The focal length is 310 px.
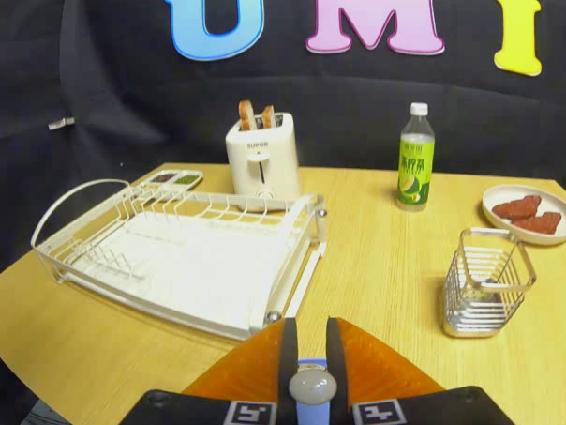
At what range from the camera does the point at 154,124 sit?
2.866 ft

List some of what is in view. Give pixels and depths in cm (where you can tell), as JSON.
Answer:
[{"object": "blue-handled spoon", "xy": [312, 385], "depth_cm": 8.1}, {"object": "orange plate", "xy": [382, 371], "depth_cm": 9.0}, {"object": "dish rack", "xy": [186, 258], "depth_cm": 45.1}, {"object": "wire basket", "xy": [485, 282]}]

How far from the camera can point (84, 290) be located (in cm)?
39.7

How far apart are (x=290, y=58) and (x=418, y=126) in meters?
0.41

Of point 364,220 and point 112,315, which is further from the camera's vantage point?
point 364,220

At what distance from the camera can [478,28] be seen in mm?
510

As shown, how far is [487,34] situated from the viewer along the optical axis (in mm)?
511

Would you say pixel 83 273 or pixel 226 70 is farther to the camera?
pixel 226 70

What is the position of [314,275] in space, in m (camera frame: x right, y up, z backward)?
(0.040, -0.096, -0.399)

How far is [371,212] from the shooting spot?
1.733 ft

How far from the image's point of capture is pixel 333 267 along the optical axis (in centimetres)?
40.9

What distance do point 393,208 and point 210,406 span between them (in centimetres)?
51.7

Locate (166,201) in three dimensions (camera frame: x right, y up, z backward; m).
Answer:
(-0.265, 0.026, -0.661)

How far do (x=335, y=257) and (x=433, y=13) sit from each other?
0.69m

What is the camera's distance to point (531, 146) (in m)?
0.65

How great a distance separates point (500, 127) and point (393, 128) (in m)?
0.31

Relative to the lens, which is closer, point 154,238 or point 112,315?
point 112,315

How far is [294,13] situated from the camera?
1.971ft
